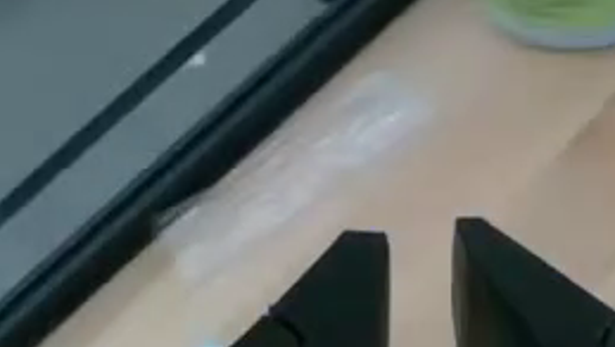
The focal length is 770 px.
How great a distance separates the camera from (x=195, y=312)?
0.34m

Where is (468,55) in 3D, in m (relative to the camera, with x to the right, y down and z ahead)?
(0.075, -0.055, 0.352)

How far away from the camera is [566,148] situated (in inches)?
12.14

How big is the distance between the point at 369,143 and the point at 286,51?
0.217 feet

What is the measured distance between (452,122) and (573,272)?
0.09 metres

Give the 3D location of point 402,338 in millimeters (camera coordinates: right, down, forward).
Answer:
(36, 62, 296)

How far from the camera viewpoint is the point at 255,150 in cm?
37.2

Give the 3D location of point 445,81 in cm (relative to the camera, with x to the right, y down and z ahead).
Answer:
(6.4, -4.2, 35.0)

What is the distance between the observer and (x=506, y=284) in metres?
0.08

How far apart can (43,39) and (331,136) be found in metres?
1.96

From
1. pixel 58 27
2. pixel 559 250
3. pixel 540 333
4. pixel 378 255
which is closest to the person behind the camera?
pixel 540 333

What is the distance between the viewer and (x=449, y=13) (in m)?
0.37

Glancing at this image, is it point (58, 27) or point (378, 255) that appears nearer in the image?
point (378, 255)

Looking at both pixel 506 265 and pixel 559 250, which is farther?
pixel 559 250

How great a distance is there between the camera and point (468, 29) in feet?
1.18

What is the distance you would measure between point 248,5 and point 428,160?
1575 mm

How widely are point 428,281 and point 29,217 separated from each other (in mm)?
1581

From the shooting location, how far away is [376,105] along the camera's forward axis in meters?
0.36

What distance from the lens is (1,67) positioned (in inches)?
84.23

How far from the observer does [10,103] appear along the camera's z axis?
6.662ft

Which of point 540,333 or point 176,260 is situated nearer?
point 540,333

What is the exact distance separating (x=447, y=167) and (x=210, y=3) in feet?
5.59

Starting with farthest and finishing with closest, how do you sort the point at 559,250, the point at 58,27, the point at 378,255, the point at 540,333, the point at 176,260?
the point at 58,27, the point at 176,260, the point at 559,250, the point at 378,255, the point at 540,333
